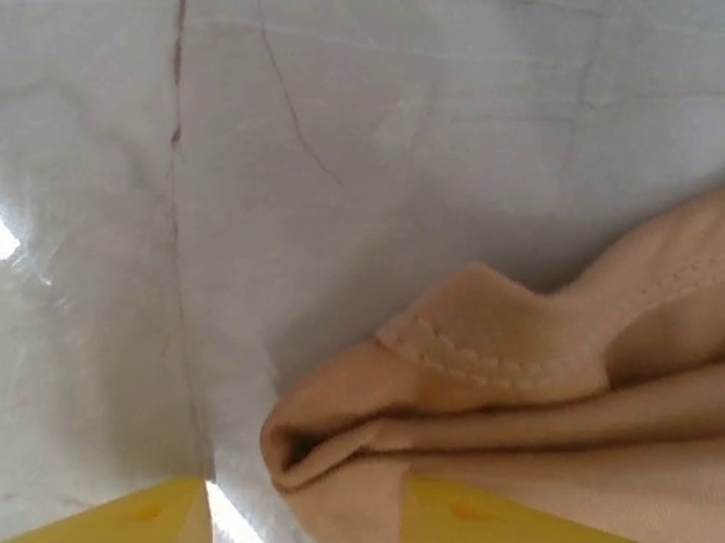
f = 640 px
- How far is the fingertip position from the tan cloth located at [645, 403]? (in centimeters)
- 5cm.
